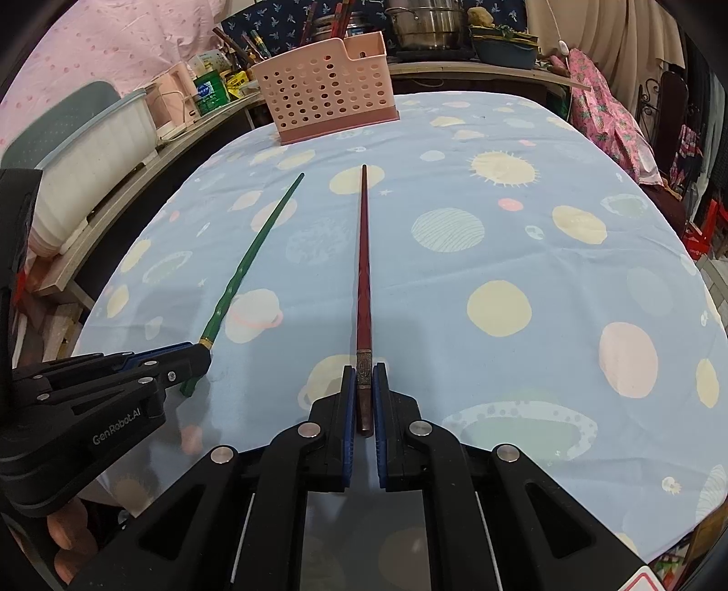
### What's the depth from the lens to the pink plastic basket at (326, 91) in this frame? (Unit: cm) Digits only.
30.1

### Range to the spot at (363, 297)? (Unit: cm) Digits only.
15.5

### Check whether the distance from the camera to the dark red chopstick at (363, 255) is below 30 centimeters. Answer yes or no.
yes

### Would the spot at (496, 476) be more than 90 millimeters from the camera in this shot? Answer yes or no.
no

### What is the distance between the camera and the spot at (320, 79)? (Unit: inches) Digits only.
11.3

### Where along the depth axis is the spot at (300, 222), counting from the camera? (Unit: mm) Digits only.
219

